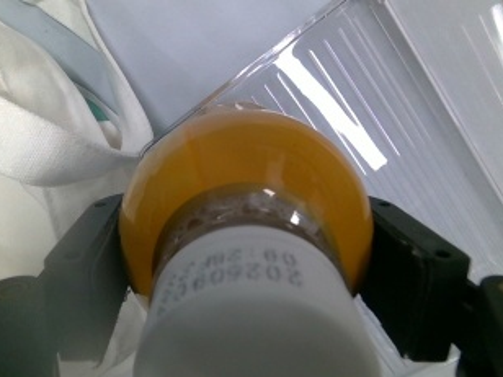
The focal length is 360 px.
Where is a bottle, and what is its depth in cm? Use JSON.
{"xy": [245, 216], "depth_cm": 7.0}
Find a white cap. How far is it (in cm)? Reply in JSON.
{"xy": [255, 328], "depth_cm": 5.2}
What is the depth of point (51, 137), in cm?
12.4
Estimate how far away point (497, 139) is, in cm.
21.6
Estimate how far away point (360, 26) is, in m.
0.205
